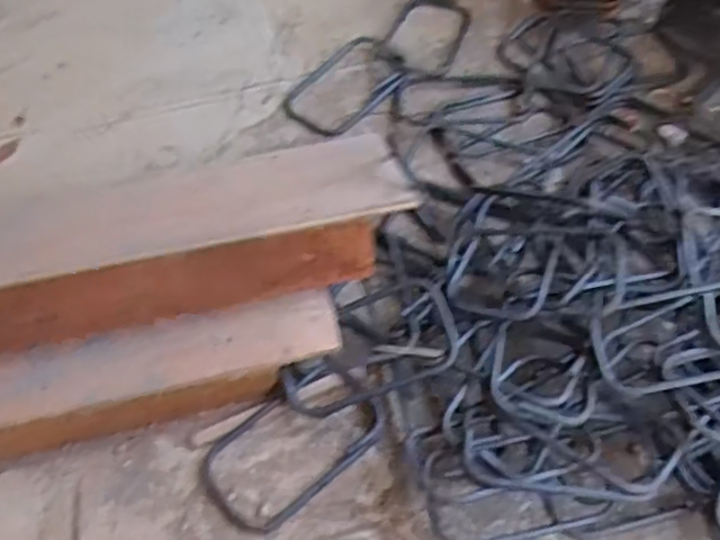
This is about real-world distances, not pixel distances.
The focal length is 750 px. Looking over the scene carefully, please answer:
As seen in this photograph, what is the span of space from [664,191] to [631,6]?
36.1 centimetres

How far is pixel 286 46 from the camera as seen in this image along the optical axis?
0.874 metres

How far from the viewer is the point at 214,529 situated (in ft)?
1.899

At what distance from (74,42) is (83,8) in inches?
2.28

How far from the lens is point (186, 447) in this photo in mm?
618

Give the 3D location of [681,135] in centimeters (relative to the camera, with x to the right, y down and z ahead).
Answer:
(33.4, -14.0, 76.8)

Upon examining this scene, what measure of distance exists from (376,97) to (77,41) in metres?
0.357

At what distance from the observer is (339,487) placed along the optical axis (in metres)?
0.600

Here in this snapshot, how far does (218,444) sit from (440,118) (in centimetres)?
40.0

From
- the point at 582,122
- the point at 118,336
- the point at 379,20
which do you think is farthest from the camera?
the point at 379,20

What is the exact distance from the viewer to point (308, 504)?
1.943 feet

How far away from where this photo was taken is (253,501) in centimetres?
59.4

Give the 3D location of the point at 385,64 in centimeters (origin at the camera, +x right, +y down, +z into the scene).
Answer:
(2.9, -23.2, 84.6)

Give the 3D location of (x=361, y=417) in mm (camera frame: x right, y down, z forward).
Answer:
(2, 124, 625)

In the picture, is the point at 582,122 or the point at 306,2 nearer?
the point at 582,122

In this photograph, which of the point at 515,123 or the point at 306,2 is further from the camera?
the point at 306,2

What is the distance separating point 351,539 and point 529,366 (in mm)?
206

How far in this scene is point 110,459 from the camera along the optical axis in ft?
2.009

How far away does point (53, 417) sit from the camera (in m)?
0.592

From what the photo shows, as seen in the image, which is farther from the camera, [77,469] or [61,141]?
[61,141]

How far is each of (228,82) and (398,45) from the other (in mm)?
199

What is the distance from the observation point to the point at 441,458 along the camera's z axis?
1.876 ft

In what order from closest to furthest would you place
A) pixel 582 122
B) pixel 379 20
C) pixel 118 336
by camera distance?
pixel 118 336, pixel 582 122, pixel 379 20
